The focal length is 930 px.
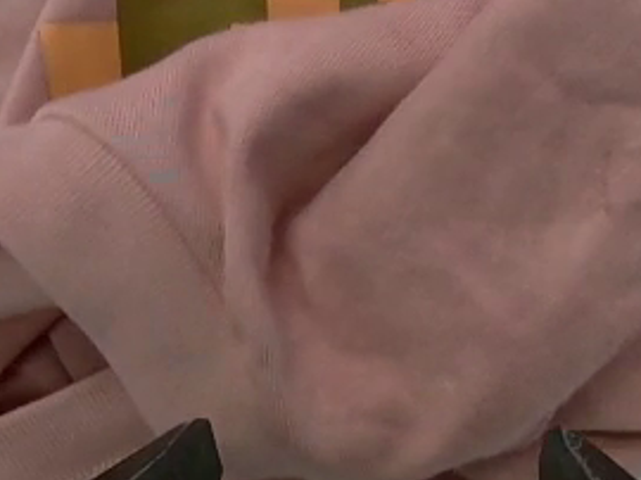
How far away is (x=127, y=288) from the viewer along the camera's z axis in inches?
6.47

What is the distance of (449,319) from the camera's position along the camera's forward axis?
6.46 inches

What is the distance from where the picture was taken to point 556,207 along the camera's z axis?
16.0cm

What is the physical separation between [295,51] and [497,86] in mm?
35

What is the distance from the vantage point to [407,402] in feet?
0.549

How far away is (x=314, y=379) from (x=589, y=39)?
75 millimetres

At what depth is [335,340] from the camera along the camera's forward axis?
0.555 ft

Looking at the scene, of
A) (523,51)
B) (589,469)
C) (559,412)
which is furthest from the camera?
(559,412)

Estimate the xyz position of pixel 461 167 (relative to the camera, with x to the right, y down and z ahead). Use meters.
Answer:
(0.024, -0.012, 0.159)

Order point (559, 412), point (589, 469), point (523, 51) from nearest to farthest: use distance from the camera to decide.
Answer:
point (589, 469)
point (523, 51)
point (559, 412)

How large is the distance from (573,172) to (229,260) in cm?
6.1

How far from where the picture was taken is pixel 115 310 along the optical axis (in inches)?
6.49

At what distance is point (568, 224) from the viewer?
160 millimetres

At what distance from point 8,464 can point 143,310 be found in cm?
5.2

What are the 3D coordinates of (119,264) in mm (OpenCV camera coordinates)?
(-34, 5, 163)

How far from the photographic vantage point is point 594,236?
15.9 cm

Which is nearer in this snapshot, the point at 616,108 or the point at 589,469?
the point at 589,469

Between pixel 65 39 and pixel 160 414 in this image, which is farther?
pixel 65 39

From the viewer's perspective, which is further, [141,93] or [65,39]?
[65,39]

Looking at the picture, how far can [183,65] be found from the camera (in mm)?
171

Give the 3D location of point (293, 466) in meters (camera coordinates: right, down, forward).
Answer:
(-0.005, 0.043, 0.176)

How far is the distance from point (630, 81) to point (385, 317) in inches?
2.29
